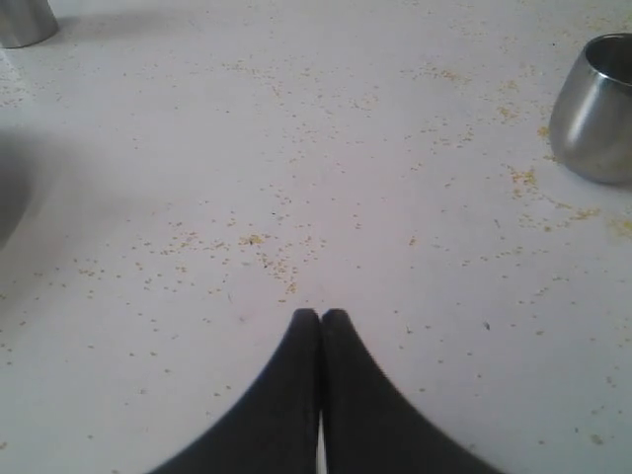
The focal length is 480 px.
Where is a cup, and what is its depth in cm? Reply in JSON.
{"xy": [591, 118], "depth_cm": 29.8}
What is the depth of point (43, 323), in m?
0.270
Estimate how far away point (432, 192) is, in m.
0.330
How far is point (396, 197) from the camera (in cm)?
32.7
